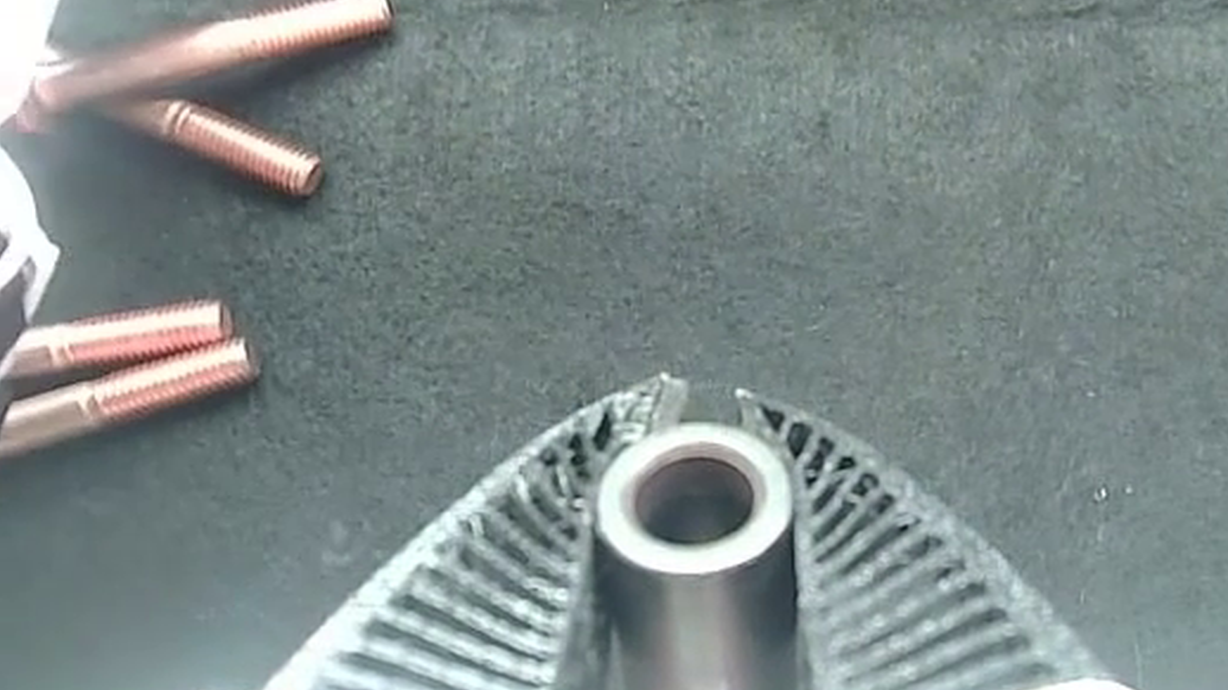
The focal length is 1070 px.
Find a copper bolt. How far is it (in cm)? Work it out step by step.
Location: (226, 141)
Opposite edges: (131, 102), (321, 181)
Apparent size = sqrt((321 - 131)^2 + (181 - 102)^2) = 206 px
Physical size ≈ 4.3 cm
Depth = focal length * physical size / apparent size = 1070 * 4.3 / 206 = 22.3 cm
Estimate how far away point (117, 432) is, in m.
0.215
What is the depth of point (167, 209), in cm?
22.6
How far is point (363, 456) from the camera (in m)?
0.215
